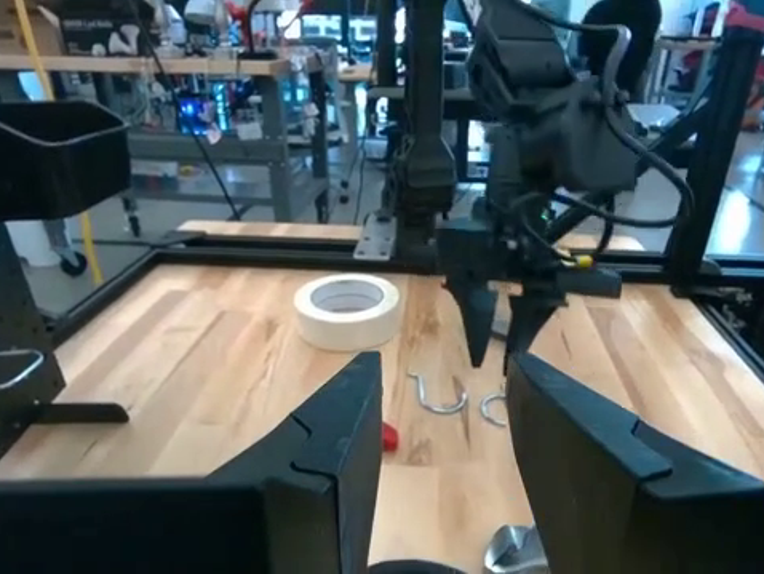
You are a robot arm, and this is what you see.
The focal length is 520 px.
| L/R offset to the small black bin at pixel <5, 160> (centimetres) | 21.5 left |
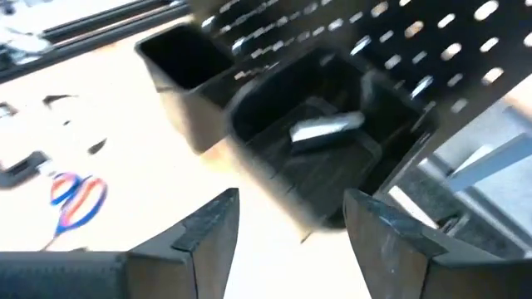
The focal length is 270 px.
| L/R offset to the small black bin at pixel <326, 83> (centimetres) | 3.7 right |
